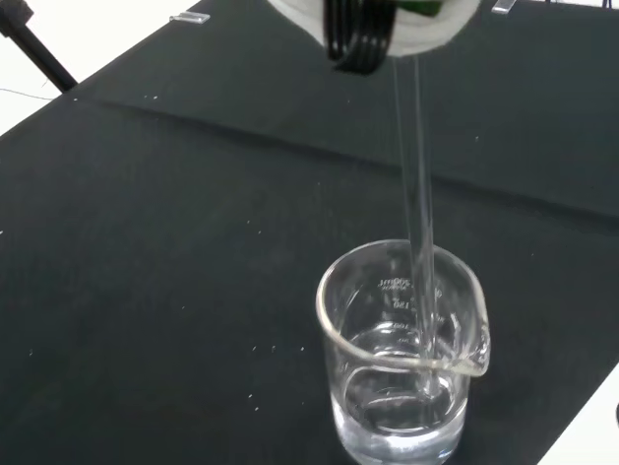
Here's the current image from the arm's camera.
<question>How far does pixel (519, 332) lie from the point of view of this shot?</question>
<answer>13.5 in.</answer>
<question>How far does pixel (577, 452) lie from the point of view of this shot?</question>
<answer>8.1 in.</answer>
<question>How far does pixel (54, 382) lie from the point of view of this shot?</question>
<answer>13.6 in.</answer>
